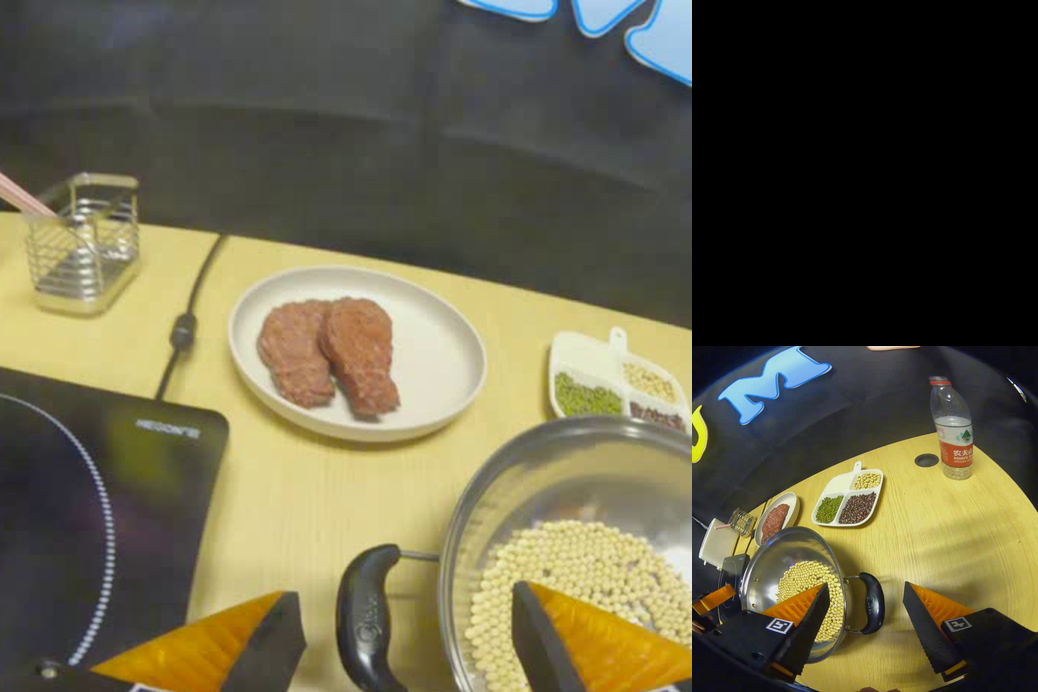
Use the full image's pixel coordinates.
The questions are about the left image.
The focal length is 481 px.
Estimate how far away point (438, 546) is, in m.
0.284
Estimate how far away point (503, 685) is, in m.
0.191
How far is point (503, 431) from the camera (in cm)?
38.7
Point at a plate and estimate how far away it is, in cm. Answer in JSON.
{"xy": [439, 356], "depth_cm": 42.9}
